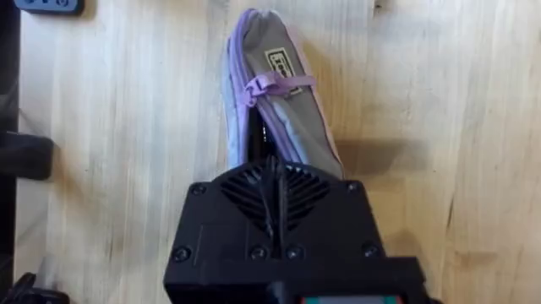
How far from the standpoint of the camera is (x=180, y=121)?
1.039 ft

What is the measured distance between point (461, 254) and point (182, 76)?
0.32m

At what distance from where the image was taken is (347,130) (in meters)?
0.30

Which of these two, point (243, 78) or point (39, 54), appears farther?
point (39, 54)

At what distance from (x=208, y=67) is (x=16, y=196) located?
0.26 m

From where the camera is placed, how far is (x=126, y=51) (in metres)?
0.32

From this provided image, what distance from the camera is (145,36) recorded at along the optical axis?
31.6cm

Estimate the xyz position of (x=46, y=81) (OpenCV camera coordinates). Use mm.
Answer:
(-244, -71, 331)

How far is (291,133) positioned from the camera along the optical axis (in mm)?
219

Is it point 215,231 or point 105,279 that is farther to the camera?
point 105,279

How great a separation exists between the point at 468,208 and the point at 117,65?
1.227 ft

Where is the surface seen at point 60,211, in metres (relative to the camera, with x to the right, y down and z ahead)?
(-0.233, 0.070, 0.337)

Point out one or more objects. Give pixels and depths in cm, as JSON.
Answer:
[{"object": "open slit", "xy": [261, 137], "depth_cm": 22.3}]

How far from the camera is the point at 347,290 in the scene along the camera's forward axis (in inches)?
3.73

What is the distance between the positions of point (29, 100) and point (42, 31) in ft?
0.24

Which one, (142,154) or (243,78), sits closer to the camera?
(243,78)

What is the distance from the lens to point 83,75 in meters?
0.33

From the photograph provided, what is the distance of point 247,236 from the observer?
11.9cm
